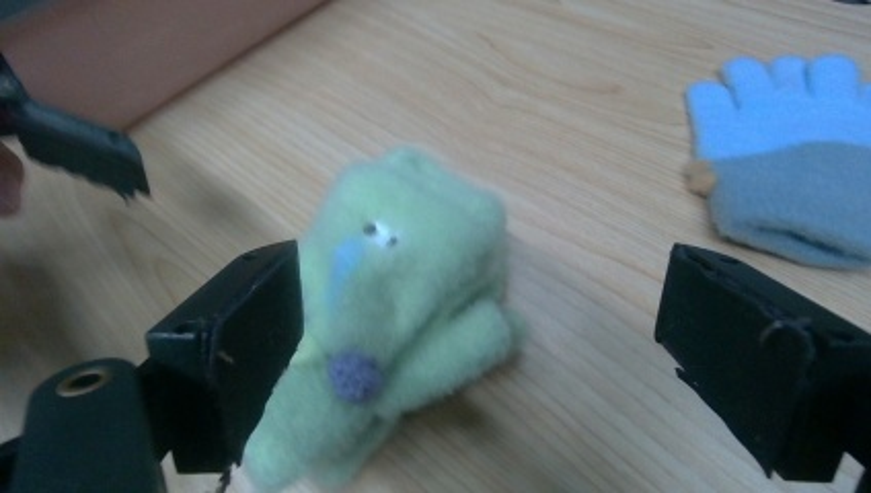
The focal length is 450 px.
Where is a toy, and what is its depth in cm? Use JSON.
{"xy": [411, 329], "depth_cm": 14.1}
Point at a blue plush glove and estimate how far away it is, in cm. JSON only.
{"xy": [781, 120], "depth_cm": 20.6}
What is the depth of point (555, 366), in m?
0.17
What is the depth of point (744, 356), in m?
0.07
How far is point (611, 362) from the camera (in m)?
0.16
